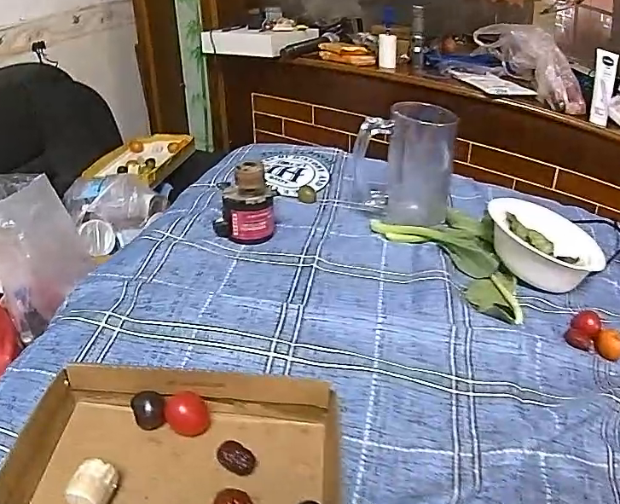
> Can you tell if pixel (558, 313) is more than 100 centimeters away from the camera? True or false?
false
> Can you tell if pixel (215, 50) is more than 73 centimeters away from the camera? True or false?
true
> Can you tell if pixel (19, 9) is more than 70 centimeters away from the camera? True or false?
true
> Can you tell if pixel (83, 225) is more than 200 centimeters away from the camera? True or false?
false
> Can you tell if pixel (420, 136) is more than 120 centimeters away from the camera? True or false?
false
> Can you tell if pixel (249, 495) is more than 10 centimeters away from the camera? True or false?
true
